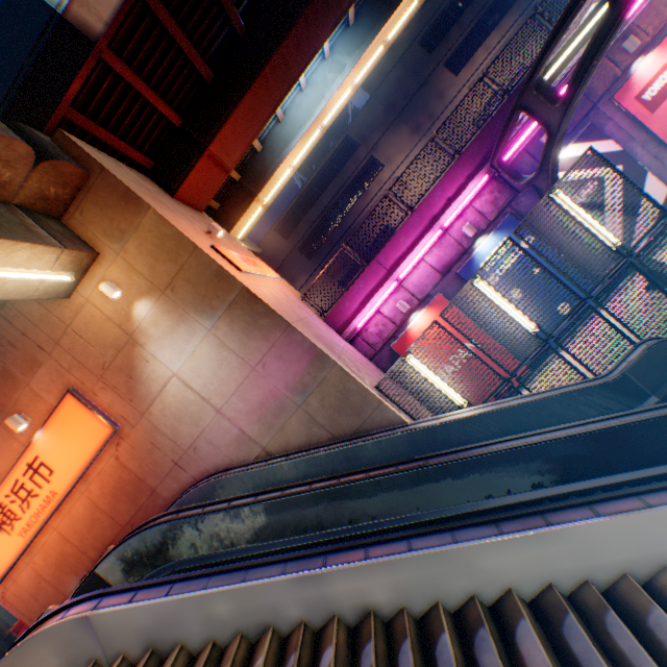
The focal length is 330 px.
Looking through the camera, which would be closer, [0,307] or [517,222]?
[0,307]

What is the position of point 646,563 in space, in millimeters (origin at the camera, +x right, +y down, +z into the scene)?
(3567, 2618, 3799)

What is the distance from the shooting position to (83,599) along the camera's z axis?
491cm

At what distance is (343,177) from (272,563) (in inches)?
1283

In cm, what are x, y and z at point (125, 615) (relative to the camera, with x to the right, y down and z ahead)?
(-279, 378, 448)

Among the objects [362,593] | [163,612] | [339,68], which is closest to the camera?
[362,593]

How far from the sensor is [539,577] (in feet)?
12.9

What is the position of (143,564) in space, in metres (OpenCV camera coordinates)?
(-3.78, 4.58, 6.62)

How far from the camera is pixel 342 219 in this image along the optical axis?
106 feet

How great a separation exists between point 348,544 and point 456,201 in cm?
1094

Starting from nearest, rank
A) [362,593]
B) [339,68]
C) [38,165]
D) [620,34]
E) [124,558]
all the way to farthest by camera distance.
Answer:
[362,593] → [124,558] → [38,165] → [620,34] → [339,68]

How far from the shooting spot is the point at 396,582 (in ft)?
13.4

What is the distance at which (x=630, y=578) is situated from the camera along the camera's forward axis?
3.74 m

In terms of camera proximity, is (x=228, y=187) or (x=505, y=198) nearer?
(x=505, y=198)

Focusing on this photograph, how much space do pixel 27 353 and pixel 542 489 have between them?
41.1 ft

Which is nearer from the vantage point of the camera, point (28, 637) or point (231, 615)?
point (231, 615)

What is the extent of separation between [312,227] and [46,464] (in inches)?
1093

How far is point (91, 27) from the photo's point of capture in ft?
26.3

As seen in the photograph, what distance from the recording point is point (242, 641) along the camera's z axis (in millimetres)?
4281

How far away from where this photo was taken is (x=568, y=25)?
571 cm

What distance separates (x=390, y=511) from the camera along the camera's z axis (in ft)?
19.9

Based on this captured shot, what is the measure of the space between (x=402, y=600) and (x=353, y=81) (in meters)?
20.3

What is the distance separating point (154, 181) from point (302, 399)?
950 centimetres
